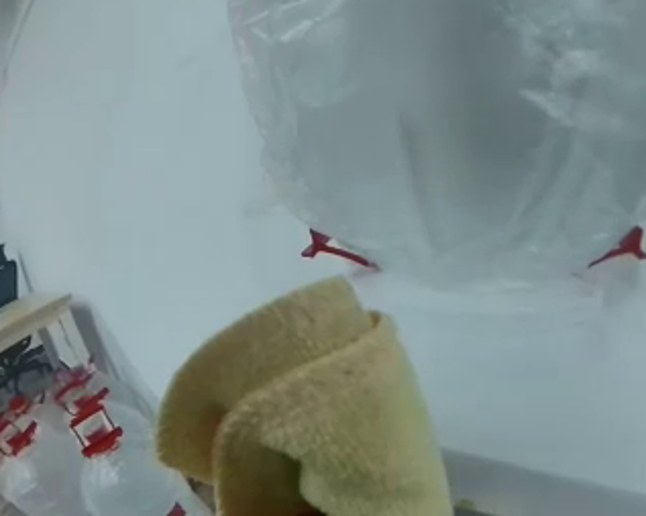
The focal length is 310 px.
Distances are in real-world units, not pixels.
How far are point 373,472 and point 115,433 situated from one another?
829 mm

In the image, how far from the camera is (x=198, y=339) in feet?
2.295

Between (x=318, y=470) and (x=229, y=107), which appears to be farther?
(x=229, y=107)

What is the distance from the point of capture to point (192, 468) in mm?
82

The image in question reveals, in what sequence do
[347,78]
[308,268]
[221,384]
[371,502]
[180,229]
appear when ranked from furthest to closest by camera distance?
[180,229]
[308,268]
[347,78]
[221,384]
[371,502]

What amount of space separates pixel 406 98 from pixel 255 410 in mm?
113

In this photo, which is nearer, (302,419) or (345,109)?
(302,419)

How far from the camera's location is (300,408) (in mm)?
68

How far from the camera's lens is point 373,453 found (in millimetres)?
61

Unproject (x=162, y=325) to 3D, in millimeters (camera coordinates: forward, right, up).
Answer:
(802, -430, -155)

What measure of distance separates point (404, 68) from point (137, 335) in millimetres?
1075

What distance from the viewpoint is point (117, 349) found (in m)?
1.141

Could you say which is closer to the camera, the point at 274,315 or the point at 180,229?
the point at 274,315

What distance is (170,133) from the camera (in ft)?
1.902

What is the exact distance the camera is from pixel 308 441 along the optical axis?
2.54 inches

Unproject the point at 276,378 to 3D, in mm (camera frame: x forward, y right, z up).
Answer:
(77, -13, -30)

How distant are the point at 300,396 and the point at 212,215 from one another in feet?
1.731

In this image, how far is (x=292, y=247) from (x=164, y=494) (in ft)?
2.394

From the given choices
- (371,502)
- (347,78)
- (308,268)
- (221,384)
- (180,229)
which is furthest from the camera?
(180,229)

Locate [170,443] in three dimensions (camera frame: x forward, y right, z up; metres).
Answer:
(0.084, -0.051, -0.053)

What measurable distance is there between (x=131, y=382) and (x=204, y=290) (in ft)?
2.942

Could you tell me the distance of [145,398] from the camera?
1139 millimetres

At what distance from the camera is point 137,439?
0.685 meters
